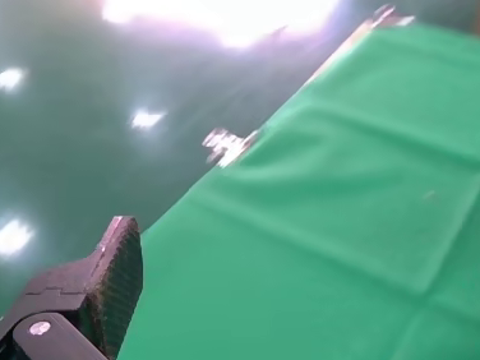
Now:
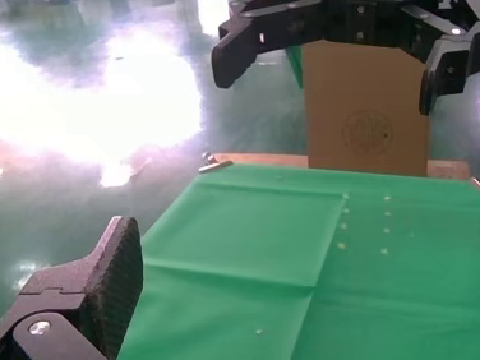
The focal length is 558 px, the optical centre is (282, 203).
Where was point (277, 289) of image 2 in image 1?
[450, 158]
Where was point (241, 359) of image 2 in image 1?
[409, 218]
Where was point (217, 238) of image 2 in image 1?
[389, 94]
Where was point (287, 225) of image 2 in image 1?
[465, 96]
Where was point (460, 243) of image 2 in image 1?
out of view
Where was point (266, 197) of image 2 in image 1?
[443, 63]
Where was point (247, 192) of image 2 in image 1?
[422, 54]
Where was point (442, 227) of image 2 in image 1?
out of view
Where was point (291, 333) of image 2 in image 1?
[463, 205]
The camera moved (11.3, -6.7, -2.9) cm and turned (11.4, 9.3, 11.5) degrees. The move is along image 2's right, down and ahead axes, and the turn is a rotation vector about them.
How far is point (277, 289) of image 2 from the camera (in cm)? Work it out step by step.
Same point in image 1: (450, 158)
Lens distortion: small
Without the rotation = (450, 158) rotated by (-11.4, -9.3, -11.5) degrees = (354, 246)
Disparity in x = 354 - 277 = 77 px
Pixels from centre = 354 - 282 = 72 px
Depth = (focal length * move right - pixels from centre * move ahead) / disparity = (558 * 11.3 - 72 * (-2.9)) / 77 = (6305.4 - (-208.8)) / 77 = 6514.2 / 77 = 84.6 cm
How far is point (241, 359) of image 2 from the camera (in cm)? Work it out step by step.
Same point in image 1: (409, 218)
Lens distortion: small
Without the rotation = (409, 218) rotated by (-11.4, -9.3, -11.5) degrees = (330, 312)
Disparity in x = 330 - 241 = 89 px
Pixels from centre = 330 - 282 = 48 px
Depth = (focal length * move right - pixels from centre * move ahead) / disparity = (558 * 11.3 - 48 * (-2.9)) / 89 = (6305.4 - (-139.2)) / 89 = 6444.6 / 89 = 72.4 cm
